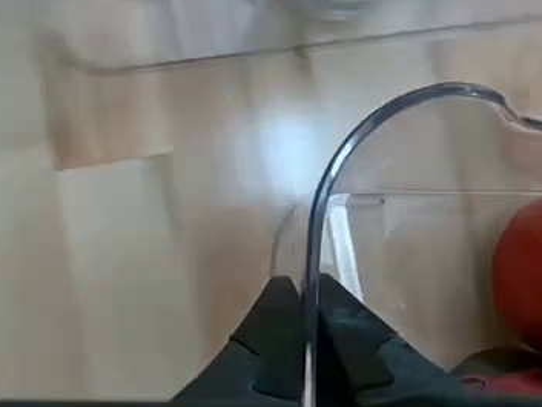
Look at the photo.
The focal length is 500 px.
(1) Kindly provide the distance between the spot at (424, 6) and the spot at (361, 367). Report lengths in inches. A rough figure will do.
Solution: 7in
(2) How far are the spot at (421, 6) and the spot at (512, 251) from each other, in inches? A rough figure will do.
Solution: 4in
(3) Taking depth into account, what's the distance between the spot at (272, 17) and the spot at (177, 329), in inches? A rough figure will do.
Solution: 5in
